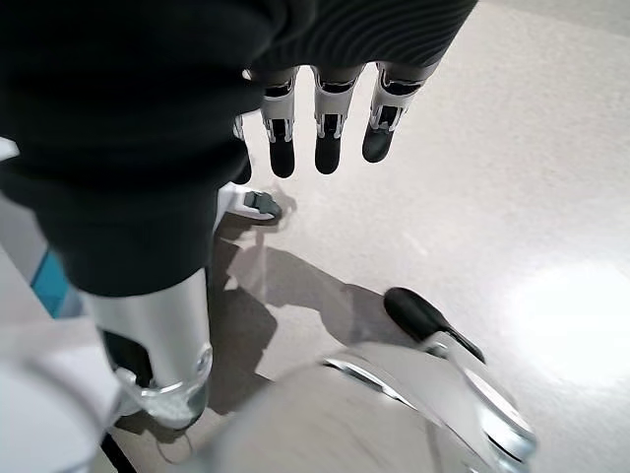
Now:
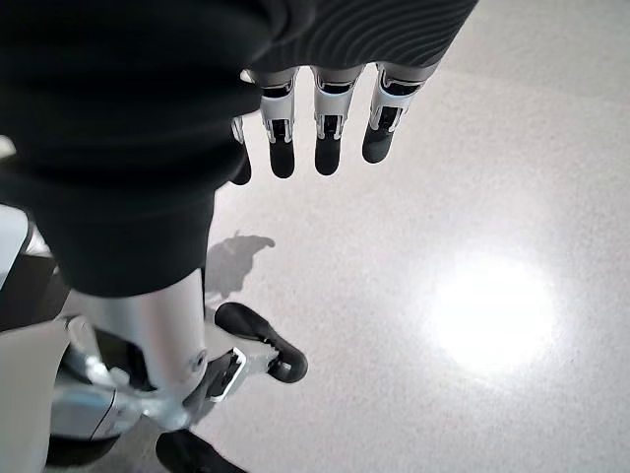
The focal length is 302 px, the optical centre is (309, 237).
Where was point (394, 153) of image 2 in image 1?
[620, 144]
